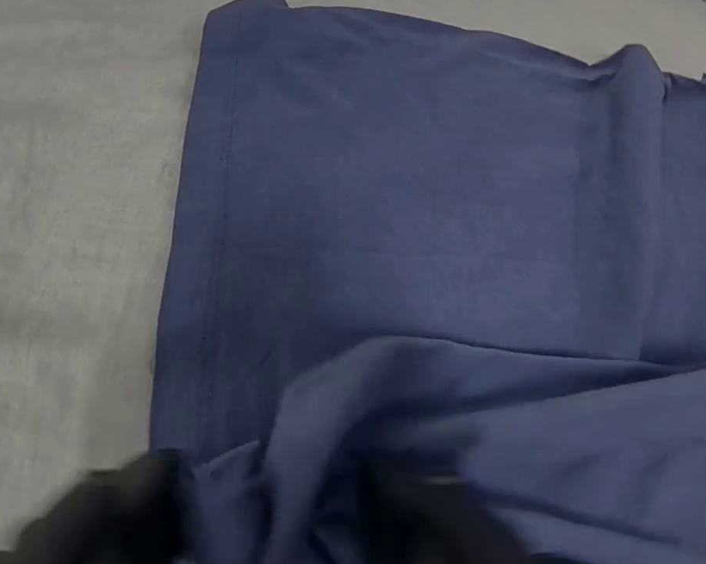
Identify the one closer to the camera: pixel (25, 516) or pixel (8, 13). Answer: Pixel (25, 516)
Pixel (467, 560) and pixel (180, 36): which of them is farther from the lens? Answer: Pixel (180, 36)
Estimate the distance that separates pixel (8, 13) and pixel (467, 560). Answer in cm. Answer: 38.4 cm
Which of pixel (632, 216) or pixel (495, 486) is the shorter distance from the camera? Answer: Pixel (495, 486)
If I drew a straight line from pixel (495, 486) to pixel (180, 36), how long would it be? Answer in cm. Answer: 27.0 cm
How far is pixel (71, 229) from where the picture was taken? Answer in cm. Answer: 14.6 cm
